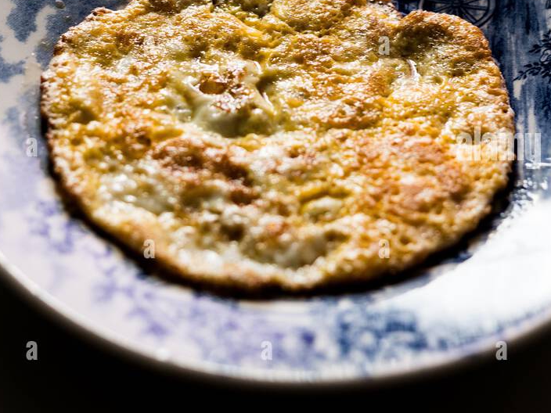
Operator: The fried egg — depth? Use mm.
Robot: ~455 mm
Operator: Guess how far point column 386, row 267 is from the lens. Use mm.
Robot: ~422 mm
Operator: distance from the fried egg at column 277, row 122 to point column 386, row 267? Use mm.
Robot: ~56 mm
Operator: how far away is point column 351, row 346 from the camera in this shot
Use mm.
Robot: ~407 mm
Operator: How much distance separates the camera from point column 79, row 147? Use mm.
Robot: ~443 mm
